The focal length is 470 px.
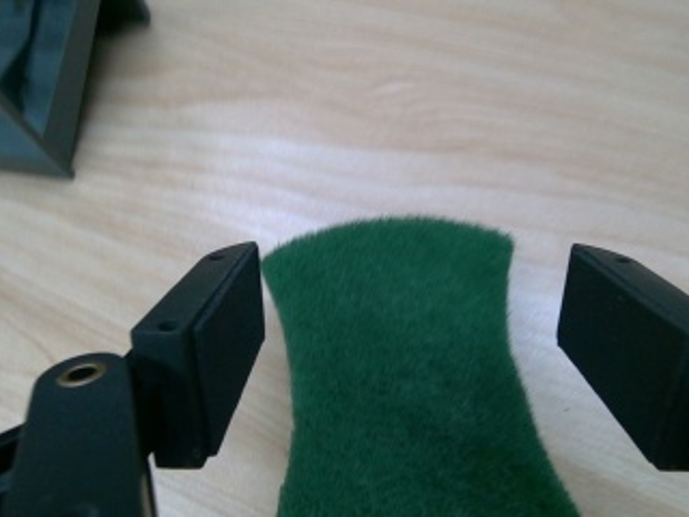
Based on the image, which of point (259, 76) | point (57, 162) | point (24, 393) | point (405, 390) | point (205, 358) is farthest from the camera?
point (259, 76)

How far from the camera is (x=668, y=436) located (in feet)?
0.23

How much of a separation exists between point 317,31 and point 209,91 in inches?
2.30

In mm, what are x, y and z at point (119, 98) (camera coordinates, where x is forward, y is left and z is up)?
(209, 98, 70)

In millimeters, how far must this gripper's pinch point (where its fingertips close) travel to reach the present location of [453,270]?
50

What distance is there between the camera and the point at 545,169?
0.18 m

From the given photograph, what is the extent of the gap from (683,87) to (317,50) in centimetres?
16.2

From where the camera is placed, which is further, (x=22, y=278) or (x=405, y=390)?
(x=22, y=278)

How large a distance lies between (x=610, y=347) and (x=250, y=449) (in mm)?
108

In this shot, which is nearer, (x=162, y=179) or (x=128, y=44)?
(x=162, y=179)

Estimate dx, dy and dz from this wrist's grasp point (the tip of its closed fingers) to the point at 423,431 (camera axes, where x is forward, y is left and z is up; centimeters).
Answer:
(0.4, -0.4, -3.5)

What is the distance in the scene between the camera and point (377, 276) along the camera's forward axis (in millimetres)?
154

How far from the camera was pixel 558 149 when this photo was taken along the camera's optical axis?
0.602ft

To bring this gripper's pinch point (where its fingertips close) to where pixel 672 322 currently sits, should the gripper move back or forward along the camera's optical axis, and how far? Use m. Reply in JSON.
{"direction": "back", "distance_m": 0.043}

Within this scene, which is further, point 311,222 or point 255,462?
point 311,222

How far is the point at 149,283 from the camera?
170 millimetres

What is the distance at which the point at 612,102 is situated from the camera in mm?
192

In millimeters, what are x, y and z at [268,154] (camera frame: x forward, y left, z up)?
(191, 31, 42)

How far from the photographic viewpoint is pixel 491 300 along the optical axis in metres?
0.15

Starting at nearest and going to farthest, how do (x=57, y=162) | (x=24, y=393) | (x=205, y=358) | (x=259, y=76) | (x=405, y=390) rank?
(x=205, y=358)
(x=405, y=390)
(x=24, y=393)
(x=57, y=162)
(x=259, y=76)

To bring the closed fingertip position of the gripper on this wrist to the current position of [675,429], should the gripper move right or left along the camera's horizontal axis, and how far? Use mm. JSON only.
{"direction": "right", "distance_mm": 36}

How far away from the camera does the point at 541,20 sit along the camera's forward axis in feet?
0.70

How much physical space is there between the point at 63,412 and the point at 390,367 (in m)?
0.09

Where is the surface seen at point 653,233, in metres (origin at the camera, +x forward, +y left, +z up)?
(0.165, -0.114, 0.009)

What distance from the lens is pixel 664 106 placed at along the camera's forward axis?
189mm

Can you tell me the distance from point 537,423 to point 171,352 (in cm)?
11.8
